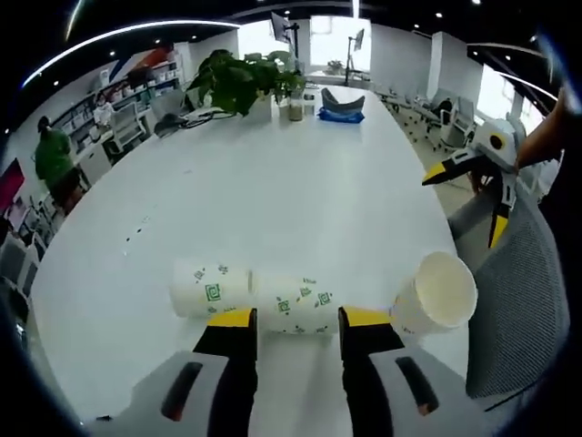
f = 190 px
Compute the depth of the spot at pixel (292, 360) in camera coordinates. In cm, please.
16.6 centimetres.
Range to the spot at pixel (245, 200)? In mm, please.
345 millimetres.
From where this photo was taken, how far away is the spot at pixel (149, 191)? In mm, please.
387 millimetres.
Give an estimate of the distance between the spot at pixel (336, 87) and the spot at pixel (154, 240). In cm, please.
172.5 centimetres.
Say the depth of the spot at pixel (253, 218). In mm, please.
312 millimetres.
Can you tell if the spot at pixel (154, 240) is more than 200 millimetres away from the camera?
Yes.
